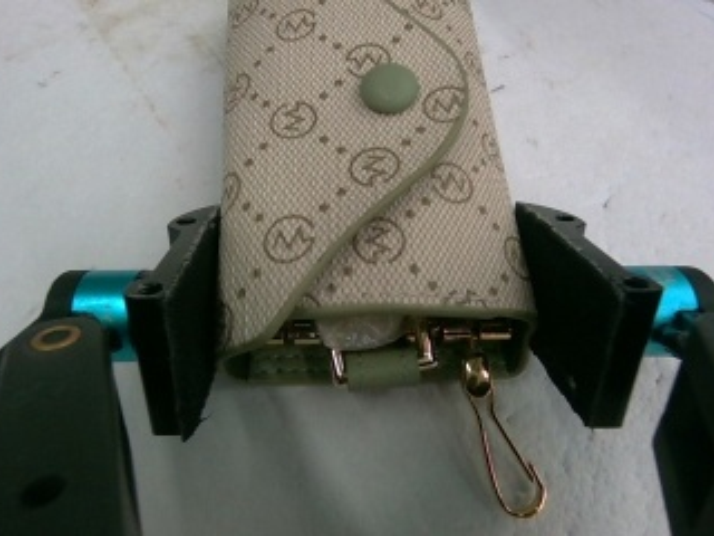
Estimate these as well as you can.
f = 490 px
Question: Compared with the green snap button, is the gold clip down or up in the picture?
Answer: Down

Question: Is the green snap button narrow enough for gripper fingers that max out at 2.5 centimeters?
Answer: Yep

